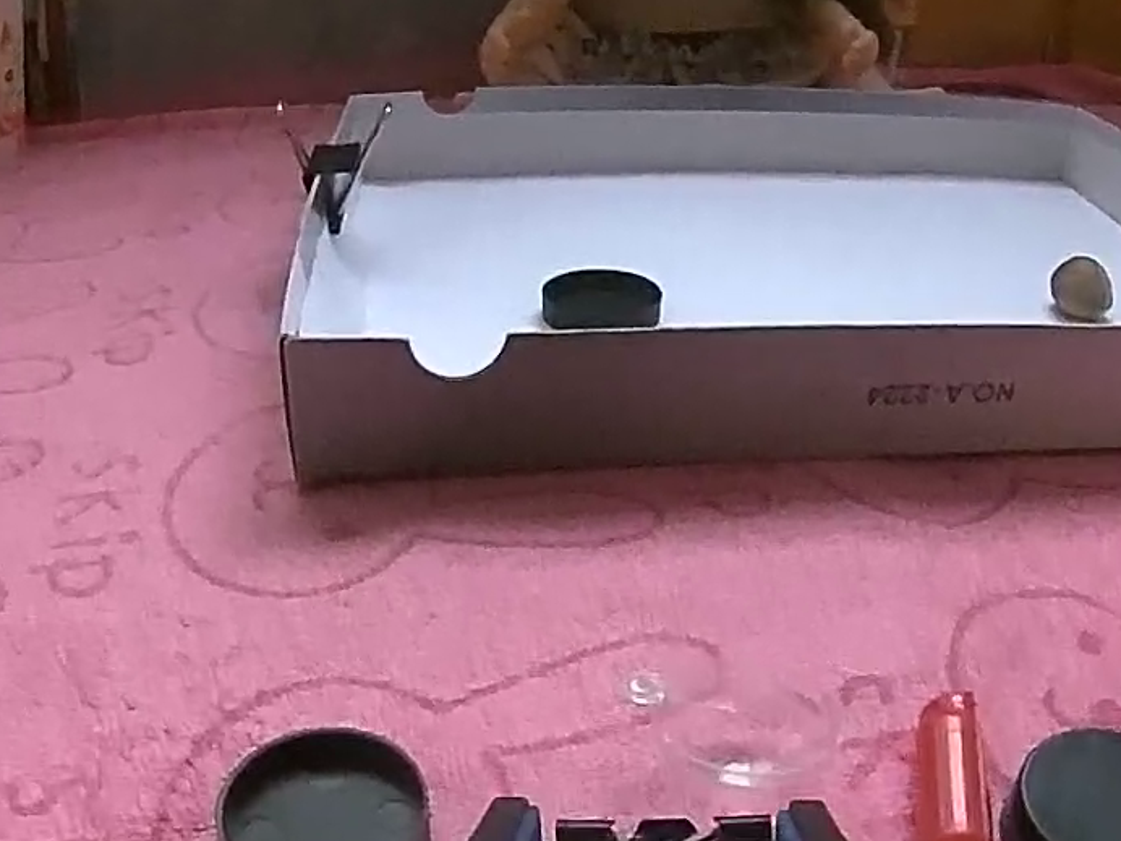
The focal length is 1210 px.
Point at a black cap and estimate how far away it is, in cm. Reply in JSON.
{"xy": [601, 297], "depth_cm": 33.8}
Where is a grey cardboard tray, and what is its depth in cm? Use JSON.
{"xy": [835, 420], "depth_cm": 27.7}
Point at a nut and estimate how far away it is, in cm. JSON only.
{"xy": [1079, 289], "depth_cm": 36.3}
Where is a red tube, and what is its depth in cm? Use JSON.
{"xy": [953, 775], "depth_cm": 18.7}
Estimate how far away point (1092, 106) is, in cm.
62.3
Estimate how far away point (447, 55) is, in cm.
57.7
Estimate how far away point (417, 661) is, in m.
0.220
